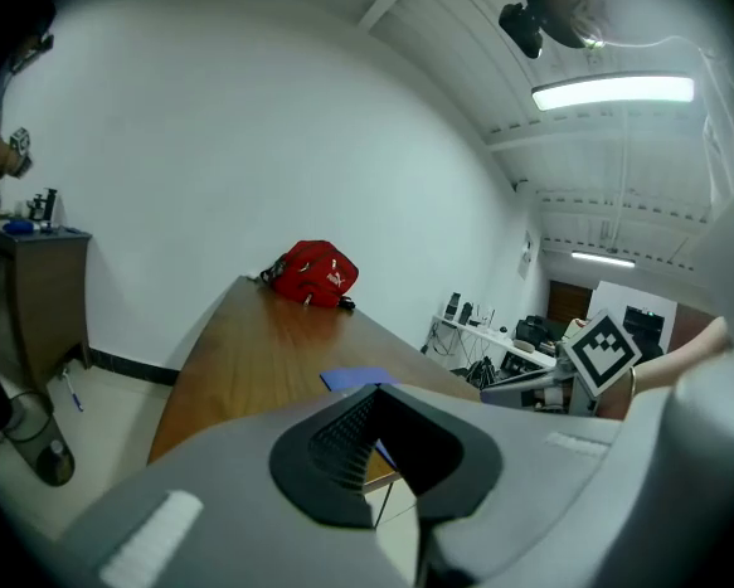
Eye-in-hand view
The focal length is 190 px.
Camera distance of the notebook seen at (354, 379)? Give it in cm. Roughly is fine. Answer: 33
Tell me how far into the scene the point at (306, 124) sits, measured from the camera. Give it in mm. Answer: 781
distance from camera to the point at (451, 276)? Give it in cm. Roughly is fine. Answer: 163
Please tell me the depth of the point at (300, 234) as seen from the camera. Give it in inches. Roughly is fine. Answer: 37
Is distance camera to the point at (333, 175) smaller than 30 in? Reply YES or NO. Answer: NO
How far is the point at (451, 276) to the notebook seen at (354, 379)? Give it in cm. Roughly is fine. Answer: 155
